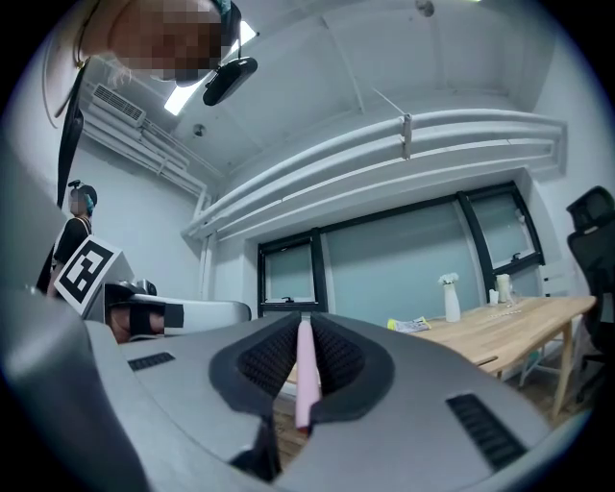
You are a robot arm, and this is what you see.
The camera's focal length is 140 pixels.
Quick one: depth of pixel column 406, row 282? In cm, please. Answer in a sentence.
I'd say 114.8 cm.
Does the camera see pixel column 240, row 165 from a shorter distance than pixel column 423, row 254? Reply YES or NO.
NO
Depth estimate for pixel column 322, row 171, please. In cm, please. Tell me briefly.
Roughly 110.0 cm from the viewpoint.
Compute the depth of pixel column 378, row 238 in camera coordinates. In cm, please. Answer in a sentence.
It's roughly 137.8 cm from the lens.
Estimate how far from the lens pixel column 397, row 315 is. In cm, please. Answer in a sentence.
It's roughly 110.7 cm from the lens.
